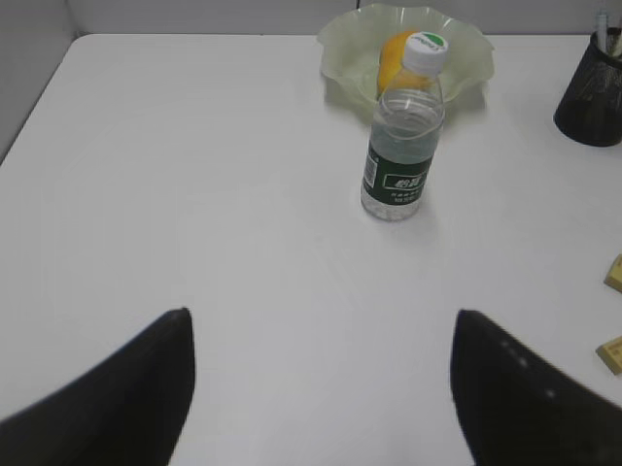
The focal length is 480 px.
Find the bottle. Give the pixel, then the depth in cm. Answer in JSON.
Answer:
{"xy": [398, 136], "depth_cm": 38.2}

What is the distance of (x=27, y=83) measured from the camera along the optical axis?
54.7cm

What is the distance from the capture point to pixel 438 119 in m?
0.379

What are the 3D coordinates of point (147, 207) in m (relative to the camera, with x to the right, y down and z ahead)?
(-0.157, -0.008, 0.459)

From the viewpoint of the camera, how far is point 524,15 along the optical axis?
68.6cm

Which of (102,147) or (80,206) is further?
(102,147)

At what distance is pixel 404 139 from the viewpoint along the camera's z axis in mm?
382

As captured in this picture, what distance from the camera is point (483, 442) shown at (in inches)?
3.95

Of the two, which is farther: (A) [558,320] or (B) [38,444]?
(A) [558,320]

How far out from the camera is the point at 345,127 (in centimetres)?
54.9

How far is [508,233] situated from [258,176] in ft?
0.819

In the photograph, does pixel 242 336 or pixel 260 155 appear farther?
pixel 260 155

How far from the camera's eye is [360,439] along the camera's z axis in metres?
0.324

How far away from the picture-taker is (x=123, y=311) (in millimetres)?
384

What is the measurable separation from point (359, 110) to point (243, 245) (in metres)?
0.239

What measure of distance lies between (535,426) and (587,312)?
0.370m

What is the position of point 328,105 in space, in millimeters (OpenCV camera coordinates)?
(20, -133, 578)

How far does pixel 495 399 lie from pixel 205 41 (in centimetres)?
66.5
